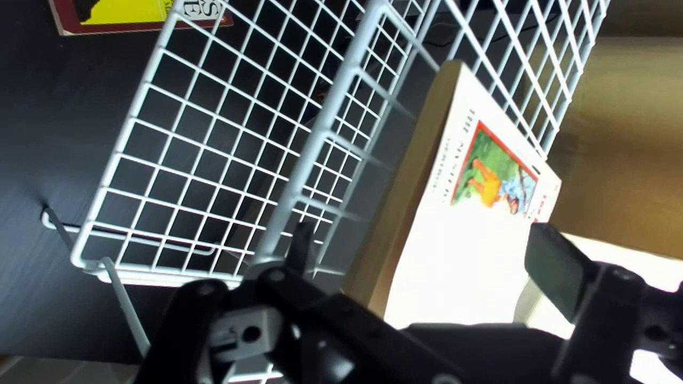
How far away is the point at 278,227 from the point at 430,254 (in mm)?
69

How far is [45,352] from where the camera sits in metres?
0.453

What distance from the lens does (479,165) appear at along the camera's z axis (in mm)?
190

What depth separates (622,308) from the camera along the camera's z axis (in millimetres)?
92

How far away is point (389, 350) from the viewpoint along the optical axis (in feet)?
0.255

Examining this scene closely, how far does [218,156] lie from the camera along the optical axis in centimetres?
50.8

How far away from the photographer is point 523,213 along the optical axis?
0.253 meters

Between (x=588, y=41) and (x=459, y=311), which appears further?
(x=588, y=41)

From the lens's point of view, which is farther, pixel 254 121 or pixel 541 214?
pixel 254 121

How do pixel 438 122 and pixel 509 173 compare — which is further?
pixel 509 173

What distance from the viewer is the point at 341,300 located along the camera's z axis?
0.095 meters

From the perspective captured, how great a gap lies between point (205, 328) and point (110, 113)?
418 millimetres

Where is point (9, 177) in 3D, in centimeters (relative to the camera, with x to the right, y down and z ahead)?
(-32.8, -1.6, 38.4)

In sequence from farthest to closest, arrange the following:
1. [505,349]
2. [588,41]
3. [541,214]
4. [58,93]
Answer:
[58,93] → [588,41] → [541,214] → [505,349]

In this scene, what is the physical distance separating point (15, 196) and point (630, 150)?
2.254 feet

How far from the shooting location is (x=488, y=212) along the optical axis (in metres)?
0.212

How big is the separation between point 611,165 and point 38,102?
0.653m

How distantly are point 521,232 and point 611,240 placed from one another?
1.048 feet

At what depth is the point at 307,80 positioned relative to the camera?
1.781 ft

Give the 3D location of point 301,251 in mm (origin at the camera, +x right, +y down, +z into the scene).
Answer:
(-14, 19, 129)

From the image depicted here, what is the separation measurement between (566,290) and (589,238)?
0.445 meters

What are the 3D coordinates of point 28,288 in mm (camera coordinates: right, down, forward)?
(-341, 102, 422)

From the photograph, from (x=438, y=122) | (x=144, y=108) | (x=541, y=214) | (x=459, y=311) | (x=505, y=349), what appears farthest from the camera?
(x=144, y=108)
